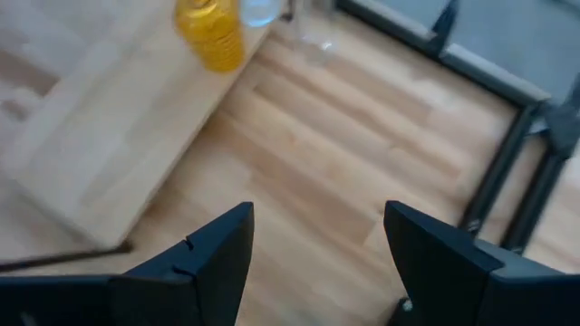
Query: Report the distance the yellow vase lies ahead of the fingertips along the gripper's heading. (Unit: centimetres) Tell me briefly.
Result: 23.7 cm more.
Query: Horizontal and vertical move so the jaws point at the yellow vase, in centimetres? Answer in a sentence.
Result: That's 10.1 cm left and 8.3 cm up.
